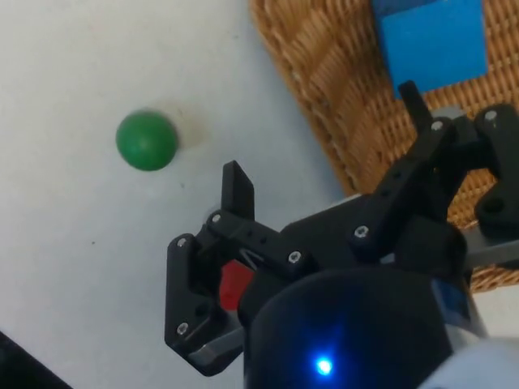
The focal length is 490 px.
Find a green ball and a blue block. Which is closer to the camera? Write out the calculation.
Green ball: at (147, 142), depth ≈ 34.6 cm
Blue block: at (433, 46), depth ≈ 26.3 cm
Compare the depths: 26.3 < 34.6
Closer to the camera: blue block
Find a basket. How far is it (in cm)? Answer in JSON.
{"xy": [321, 44], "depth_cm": 30.8}
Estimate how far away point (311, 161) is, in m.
0.393
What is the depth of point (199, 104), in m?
0.367
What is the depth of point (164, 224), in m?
0.441
